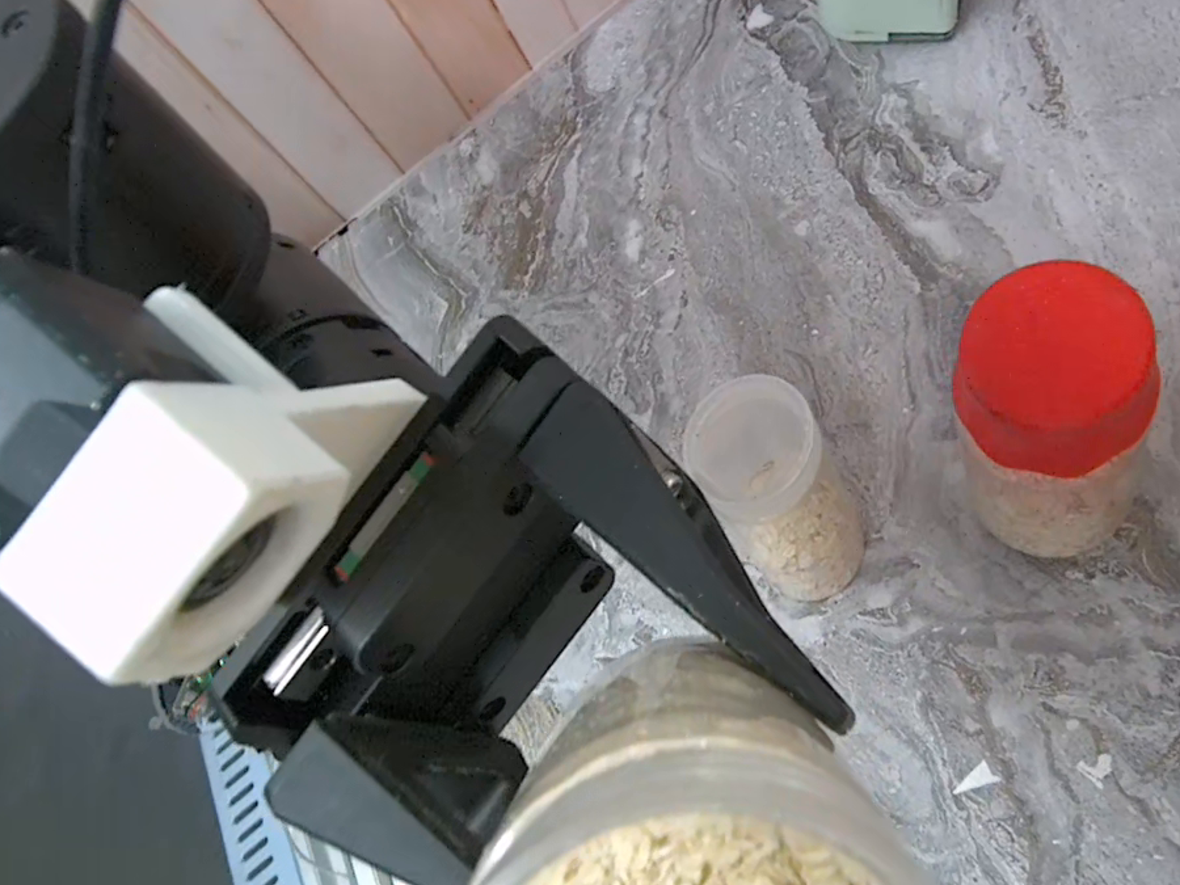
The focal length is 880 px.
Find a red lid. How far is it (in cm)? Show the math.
Pixel: (1060, 357)
Endpoints: (1056, 261), (1056, 475)
Size in the image = 475 − 261 = 214 px
Physical size ≈ 7.2 cm
Depth = focal length × physical size / size in the image = 880 × 7.2 / 214 = 29.6 cm
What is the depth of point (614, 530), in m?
0.173
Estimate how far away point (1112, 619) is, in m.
0.393
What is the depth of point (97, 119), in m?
0.162
